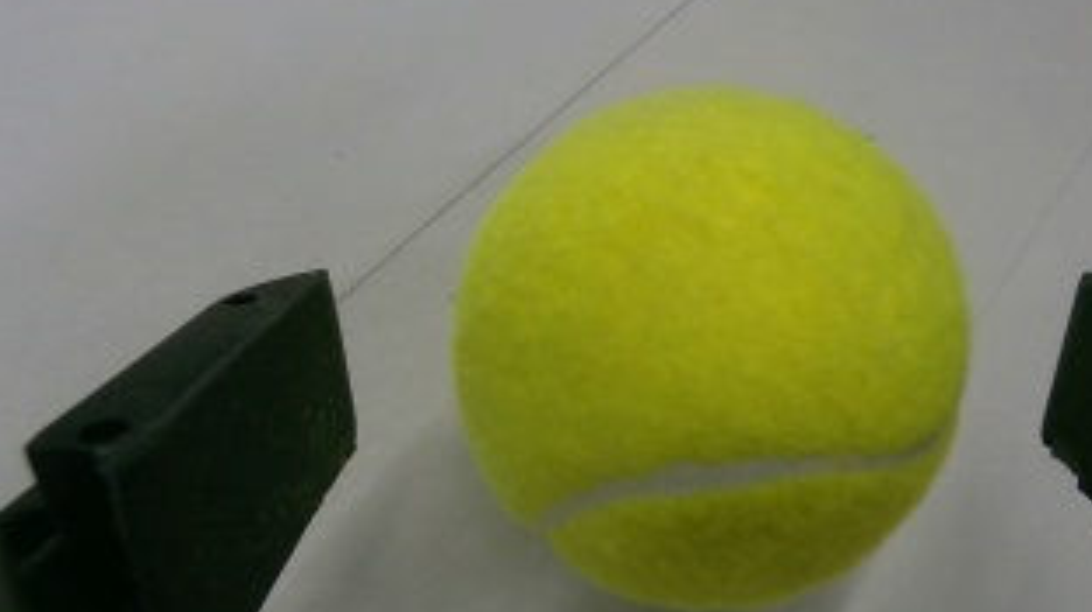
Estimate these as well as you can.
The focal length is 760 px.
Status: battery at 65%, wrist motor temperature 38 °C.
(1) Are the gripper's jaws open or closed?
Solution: Open
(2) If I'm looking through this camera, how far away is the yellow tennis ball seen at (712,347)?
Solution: 2.8 inches
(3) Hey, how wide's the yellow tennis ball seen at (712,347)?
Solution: 2.3 inches
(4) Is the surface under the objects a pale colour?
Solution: Yes, it's pale grey.
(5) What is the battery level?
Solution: The battery is at 65%.
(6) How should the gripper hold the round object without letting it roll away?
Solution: Centre the jaws on either side of it and close them gently and evenly.
